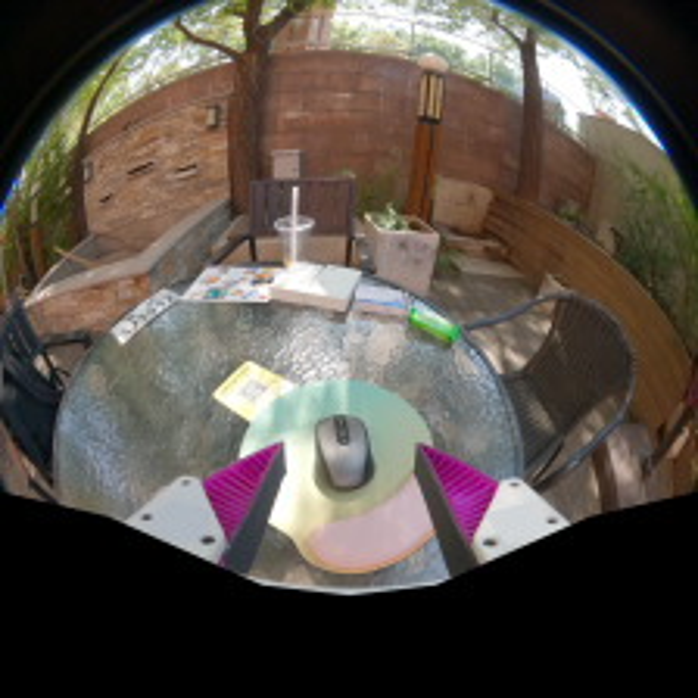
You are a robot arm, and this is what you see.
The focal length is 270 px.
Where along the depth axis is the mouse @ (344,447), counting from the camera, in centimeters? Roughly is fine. about 26 centimeters
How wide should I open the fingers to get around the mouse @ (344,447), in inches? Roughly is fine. about 2 inches
